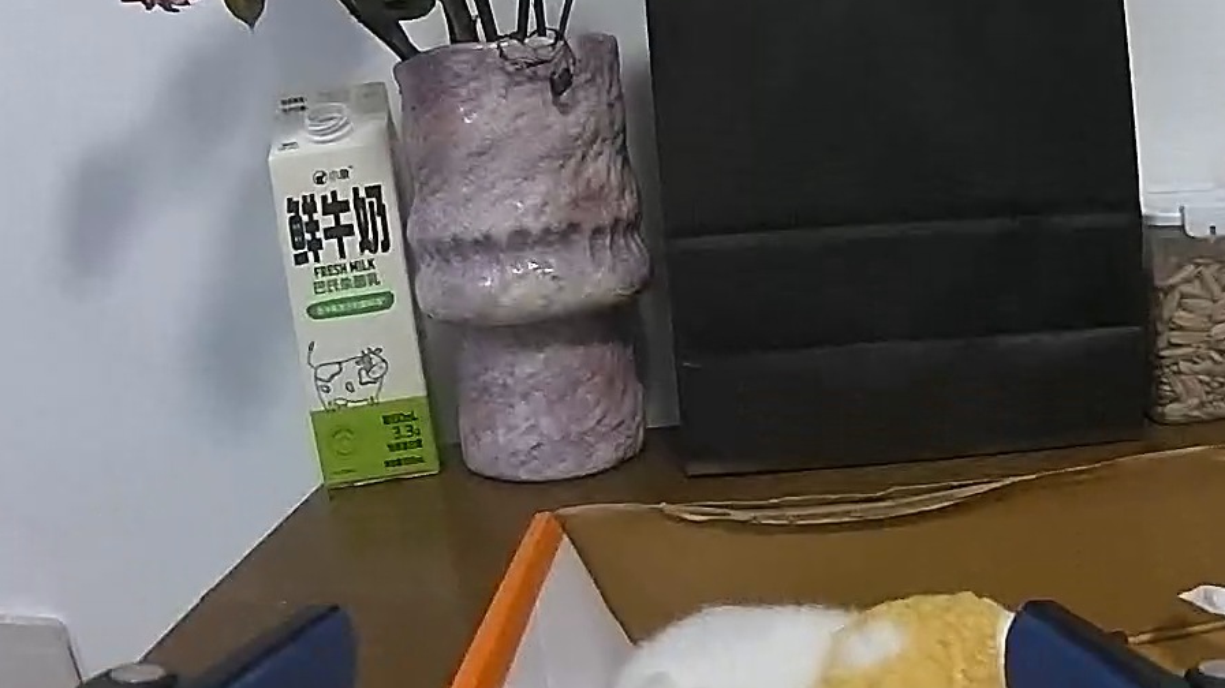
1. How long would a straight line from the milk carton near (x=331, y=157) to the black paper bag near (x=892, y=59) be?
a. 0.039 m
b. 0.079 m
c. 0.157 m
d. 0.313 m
d
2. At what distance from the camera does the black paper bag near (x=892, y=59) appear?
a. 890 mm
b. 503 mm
b
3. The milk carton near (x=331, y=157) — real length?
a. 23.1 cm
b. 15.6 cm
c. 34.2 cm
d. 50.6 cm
a
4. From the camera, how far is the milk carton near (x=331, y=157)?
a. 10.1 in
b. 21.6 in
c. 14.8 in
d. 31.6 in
b
